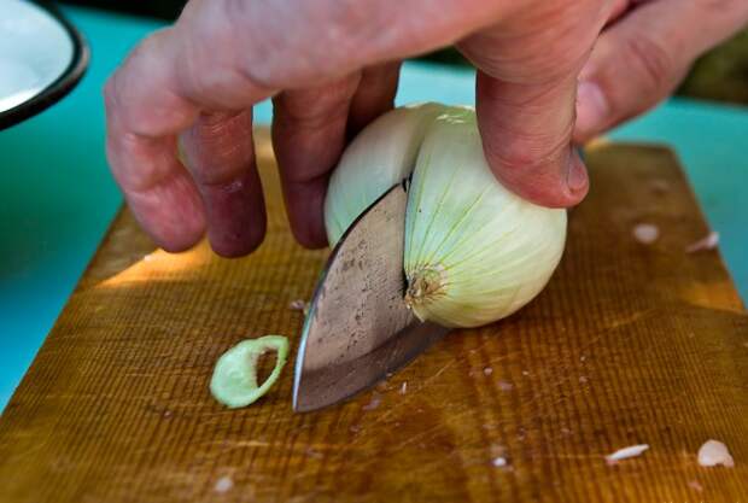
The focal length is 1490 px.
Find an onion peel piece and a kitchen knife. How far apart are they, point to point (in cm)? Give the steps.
Onion peel piece: pixel (245, 370), depth: about 45.2 cm
Kitchen knife: pixel (361, 313), depth: about 44.0 cm
Gap across the image: about 4.0 cm
Depth gap = 45.2 - 44.0 = 1.2 cm
Total distance = sqrt(gap across the image^2 + depth gap^2) = sqrt(4.0^2 + 1.2^2) = 4.2 cm
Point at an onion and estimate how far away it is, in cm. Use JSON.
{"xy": [448, 215], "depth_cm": 45.1}
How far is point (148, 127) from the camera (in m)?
0.412
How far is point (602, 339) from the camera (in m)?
0.479
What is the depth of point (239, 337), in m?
0.473
